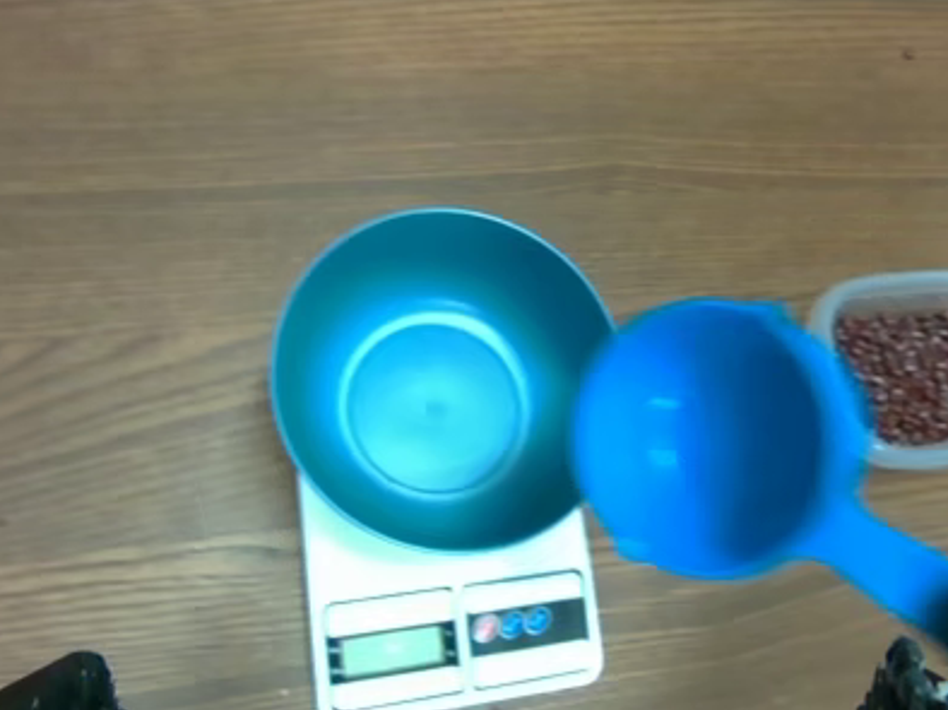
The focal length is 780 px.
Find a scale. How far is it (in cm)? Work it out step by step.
Position in the image: (446, 629)
Edges: (309, 603), (590, 581)
Apparent size = √((590 − 309)² + (603 − 581)²) = 282 px
Actual size ≈ 15.2 cm
Distance from the camera = focal length × actual size / apparent size = 780 × 15.2 / 282 = 42.0 cm
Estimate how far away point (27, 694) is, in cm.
8.0
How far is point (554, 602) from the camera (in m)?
0.43
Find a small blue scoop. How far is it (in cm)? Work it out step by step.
Position in the image: (720, 422)
Edges: (663, 567), (867, 419)
Apparent size = √((867 − 663)² + (567 − 419)²) = 252 px
Actual size ≈ 7.7 cm
Distance from the camera = focal length × actual size / apparent size = 780 × 7.7 / 252 = 23.8 cm
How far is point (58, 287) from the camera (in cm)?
43.0
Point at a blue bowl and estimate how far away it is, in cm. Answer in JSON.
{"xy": [446, 326], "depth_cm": 43.3}
